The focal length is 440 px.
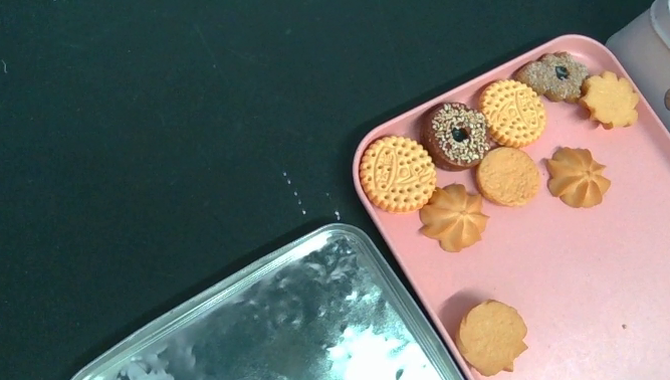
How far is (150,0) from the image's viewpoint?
295mm

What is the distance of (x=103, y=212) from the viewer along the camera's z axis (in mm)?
255

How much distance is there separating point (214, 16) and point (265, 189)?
12.4 cm

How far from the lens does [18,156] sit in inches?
10.16

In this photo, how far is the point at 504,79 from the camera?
29.6 centimetres

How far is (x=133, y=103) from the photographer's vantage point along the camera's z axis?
10.81 inches

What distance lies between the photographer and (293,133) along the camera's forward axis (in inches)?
11.08

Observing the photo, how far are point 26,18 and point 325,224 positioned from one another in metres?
0.226

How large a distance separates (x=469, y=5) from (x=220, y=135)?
0.673 ft

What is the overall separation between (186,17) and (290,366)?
230 millimetres

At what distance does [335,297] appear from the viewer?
0.829 feet

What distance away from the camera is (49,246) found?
246 millimetres

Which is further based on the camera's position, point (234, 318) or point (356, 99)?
point (356, 99)

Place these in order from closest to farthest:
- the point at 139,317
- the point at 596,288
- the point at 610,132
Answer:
the point at 139,317 → the point at 596,288 → the point at 610,132

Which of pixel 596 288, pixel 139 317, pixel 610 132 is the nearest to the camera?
pixel 139 317

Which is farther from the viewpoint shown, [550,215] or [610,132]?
[610,132]

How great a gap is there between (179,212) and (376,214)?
11.6 centimetres

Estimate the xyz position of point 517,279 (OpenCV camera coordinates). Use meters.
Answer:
(0.116, 0.057, 0.269)

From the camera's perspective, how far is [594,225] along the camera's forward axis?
285 millimetres

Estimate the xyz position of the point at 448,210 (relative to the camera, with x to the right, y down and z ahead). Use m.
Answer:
(0.070, 0.013, 0.266)

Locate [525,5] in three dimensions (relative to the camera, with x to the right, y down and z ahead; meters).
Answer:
(0.145, -0.140, 0.332)

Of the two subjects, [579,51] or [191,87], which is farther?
[579,51]

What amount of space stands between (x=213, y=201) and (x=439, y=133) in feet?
0.472
